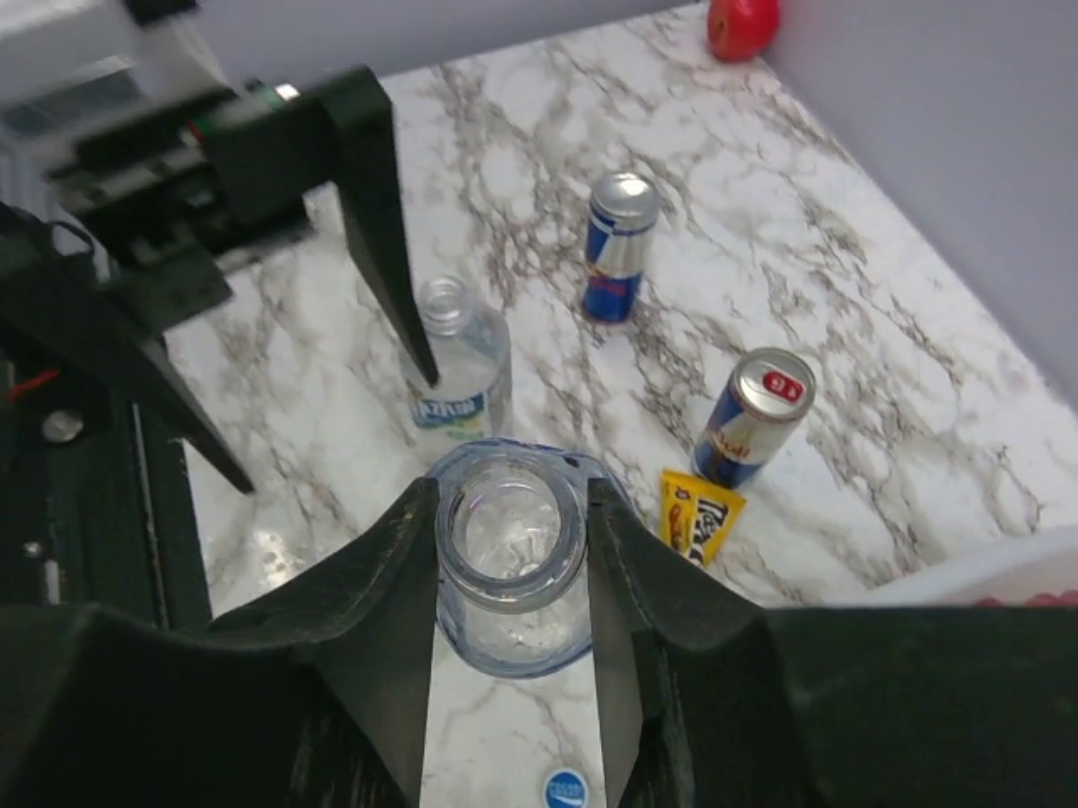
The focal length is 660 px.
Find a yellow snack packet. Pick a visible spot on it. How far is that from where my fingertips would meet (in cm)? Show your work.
Where the fingertips would meet: pixel (516, 495), depth ≈ 14.9 cm
Yellow snack packet: pixel (701, 512), depth ≈ 47.8 cm
Forward = object depth - fingertip depth = 47.8 - 14.9 = 32.9 cm
Right of the fingertips ≈ 12.0 cm
Down from the fingertips ≈ 5.6 cm
Straight-line distance = sqrt(forward^2 + right^2 + down^2) = sqrt(32.9^2 + 12.0^2 + 5.6^2) = 35.5 cm
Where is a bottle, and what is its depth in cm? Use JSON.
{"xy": [469, 404], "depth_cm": 40.8}
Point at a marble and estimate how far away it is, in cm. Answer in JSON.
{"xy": [933, 453], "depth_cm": 53.9}
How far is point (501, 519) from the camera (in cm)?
15.0
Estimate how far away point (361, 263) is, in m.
0.280
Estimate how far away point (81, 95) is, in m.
0.156
